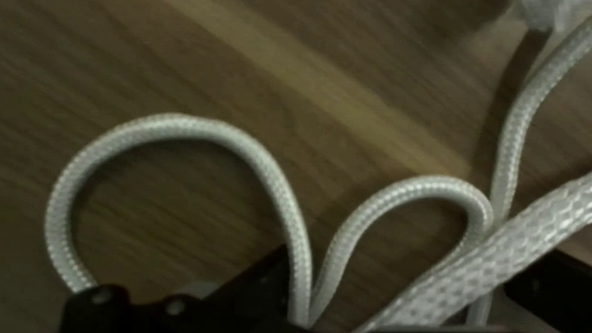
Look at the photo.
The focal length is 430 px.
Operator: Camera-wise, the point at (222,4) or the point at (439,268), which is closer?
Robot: point at (222,4)
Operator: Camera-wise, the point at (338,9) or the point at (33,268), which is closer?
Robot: point at (338,9)
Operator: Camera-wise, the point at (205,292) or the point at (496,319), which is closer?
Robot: point at (205,292)
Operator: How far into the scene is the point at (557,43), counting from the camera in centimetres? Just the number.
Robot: 12
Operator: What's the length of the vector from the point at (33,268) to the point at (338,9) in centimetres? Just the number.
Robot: 12
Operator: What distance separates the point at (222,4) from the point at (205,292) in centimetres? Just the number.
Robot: 8
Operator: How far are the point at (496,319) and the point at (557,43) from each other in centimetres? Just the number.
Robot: 10
